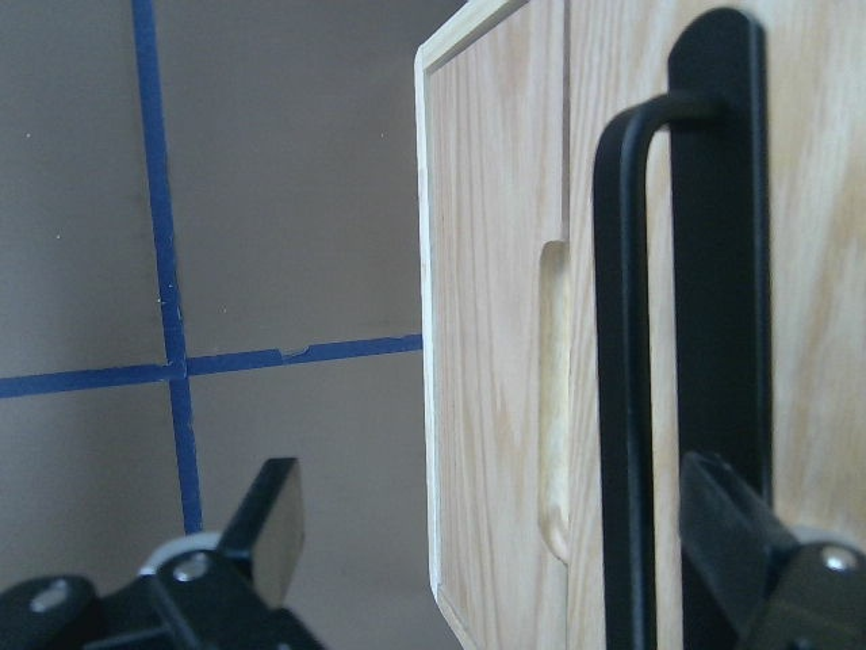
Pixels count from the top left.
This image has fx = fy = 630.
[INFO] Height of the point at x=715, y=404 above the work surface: 0.242 meters
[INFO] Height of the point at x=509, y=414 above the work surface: 0.118 meters
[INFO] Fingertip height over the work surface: 0.227 meters
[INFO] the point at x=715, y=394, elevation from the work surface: 0.242 meters
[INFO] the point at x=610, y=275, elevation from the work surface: 0.239 meters
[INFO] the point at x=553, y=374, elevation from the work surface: 0.150 meters
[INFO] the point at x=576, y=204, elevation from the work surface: 0.172 meters
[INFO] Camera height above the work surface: 0.367 meters
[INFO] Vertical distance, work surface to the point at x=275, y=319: 0.000 meters
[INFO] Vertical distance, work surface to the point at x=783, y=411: 0.258 meters
